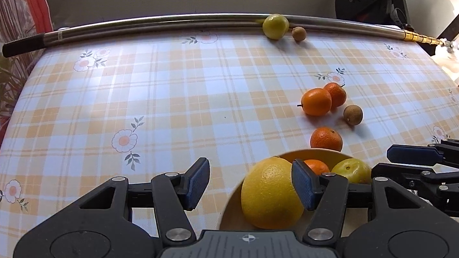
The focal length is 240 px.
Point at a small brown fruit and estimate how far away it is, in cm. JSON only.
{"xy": [353, 114], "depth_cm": 29.9}
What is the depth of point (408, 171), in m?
0.156
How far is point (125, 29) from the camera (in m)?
0.373
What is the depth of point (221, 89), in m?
0.320
